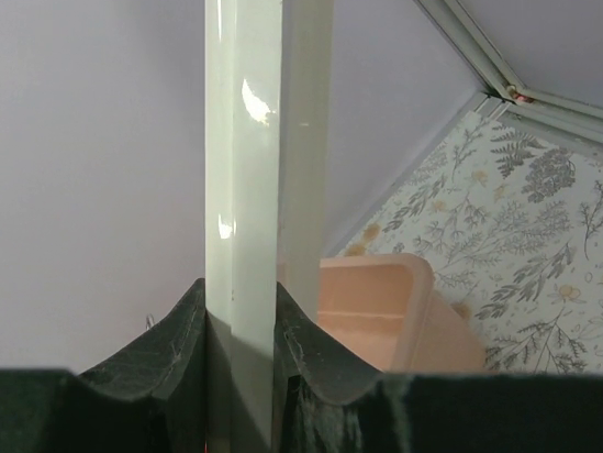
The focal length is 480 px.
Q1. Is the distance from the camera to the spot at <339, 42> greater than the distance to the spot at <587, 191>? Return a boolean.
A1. true

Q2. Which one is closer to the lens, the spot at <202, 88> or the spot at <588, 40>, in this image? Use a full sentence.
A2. Looking at the spot at <202, 88> and the spot at <588, 40>, the camera sits closer to the spot at <588, 40>.

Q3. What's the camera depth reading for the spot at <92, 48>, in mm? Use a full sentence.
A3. The spot at <92, 48> has a depth from the camera of 528 millimetres.

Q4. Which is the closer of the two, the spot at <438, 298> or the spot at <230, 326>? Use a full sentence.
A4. Between the spot at <438, 298> and the spot at <230, 326>, the one more in the foreground is the spot at <230, 326>.

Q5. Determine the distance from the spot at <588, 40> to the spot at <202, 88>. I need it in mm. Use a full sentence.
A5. From the spot at <588, 40> to the spot at <202, 88> it is 411 millimetres.

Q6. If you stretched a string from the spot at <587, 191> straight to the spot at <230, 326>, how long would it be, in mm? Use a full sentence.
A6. distance from the spot at <587, 191> to the spot at <230, 326> is roughly 498 millimetres

